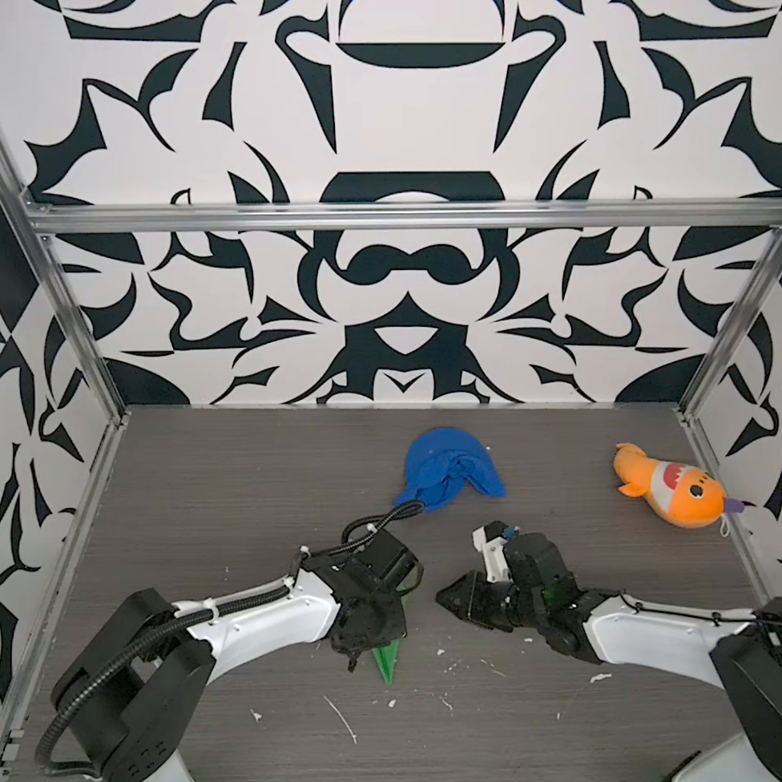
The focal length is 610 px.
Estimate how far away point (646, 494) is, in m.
1.05
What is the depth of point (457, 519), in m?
1.09
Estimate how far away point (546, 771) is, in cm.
81.0
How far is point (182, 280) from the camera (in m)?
1.06
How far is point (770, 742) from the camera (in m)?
0.47
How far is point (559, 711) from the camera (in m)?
0.86
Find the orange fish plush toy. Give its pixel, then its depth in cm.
(687, 495), 99.8 cm
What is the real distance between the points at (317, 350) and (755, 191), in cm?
77.2
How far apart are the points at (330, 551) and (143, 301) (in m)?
0.66
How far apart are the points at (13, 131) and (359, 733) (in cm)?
98.9
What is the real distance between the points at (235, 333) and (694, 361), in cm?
89.8
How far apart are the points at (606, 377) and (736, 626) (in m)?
0.82
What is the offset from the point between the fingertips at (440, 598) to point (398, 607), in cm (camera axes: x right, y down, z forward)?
-6.6, -0.8, -9.7
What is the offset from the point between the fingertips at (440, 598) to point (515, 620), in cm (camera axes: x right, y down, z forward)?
8.4, 0.2, -12.6
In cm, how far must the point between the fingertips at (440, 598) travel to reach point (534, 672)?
17.4
